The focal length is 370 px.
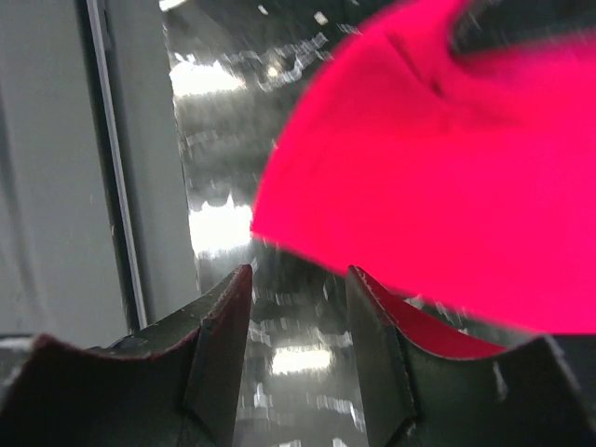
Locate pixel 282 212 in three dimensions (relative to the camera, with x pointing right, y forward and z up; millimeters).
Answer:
(-10, 194, 8)

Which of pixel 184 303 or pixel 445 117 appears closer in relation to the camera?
pixel 445 117

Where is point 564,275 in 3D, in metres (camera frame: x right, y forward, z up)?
(0.148, 0.203, -0.027)

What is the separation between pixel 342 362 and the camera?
0.21 metres

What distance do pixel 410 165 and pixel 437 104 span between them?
0.109 feet

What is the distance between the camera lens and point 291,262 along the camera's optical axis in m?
0.20

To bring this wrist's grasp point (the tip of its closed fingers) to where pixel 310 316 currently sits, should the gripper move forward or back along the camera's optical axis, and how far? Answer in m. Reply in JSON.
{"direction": "forward", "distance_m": 0.060}

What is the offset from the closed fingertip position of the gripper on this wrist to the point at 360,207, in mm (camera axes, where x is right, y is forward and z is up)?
(33, 47, 30)

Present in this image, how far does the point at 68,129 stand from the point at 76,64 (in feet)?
0.11

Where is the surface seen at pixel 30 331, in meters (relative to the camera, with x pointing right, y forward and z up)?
(-0.156, 0.207, -0.060)

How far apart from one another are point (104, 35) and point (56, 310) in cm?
15.3

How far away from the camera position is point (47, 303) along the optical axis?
20.5cm

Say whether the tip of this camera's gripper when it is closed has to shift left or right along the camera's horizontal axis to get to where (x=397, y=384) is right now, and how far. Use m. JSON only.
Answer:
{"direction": "right", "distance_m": 0.022}

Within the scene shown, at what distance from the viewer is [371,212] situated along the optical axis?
197 millimetres

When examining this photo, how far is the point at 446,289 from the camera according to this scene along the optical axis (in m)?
0.20

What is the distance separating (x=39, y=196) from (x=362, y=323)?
0.616 ft

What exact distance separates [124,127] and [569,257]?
0.839ft

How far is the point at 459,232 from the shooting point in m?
0.20

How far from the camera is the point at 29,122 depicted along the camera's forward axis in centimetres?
19.2

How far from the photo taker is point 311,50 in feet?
0.62

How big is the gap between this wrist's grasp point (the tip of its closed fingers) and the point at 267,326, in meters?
0.07

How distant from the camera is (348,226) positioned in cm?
19.7

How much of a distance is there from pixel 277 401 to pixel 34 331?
0.478 ft
